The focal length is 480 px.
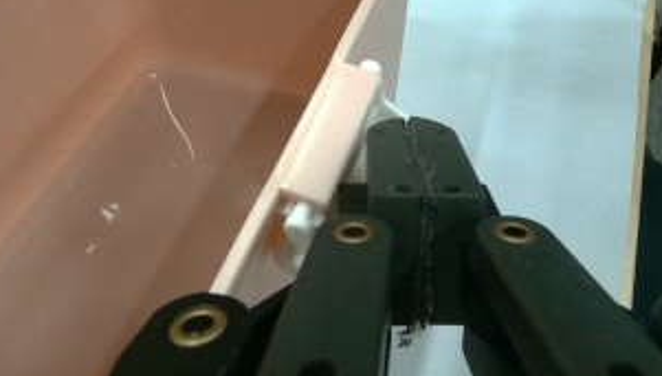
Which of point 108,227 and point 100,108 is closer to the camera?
point 108,227

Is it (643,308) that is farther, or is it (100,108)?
(643,308)

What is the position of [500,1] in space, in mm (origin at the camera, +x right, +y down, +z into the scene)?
(110, -122, 296)

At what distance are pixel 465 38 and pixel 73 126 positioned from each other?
8.60 inches

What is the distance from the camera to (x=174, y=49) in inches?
10.57

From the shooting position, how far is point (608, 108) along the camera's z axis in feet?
0.814

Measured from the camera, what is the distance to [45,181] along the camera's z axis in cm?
23.7

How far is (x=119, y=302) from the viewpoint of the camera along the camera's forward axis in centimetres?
20.8

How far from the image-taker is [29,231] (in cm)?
22.7

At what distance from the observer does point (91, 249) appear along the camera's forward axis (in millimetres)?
221

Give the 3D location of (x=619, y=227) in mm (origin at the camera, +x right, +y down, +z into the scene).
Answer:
(136, 19, 213)

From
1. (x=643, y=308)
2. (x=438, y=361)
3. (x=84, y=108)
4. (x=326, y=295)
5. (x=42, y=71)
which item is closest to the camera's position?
(x=326, y=295)

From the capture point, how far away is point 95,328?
8.01 inches

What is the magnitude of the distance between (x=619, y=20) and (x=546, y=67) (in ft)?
0.230

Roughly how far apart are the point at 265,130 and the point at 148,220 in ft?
0.231

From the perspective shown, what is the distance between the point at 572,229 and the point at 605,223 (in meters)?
0.017

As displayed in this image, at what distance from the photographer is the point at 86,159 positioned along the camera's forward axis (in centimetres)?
24.5

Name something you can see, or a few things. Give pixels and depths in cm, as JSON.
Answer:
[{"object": "white latch", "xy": [300, 225], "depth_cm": 7.9}]
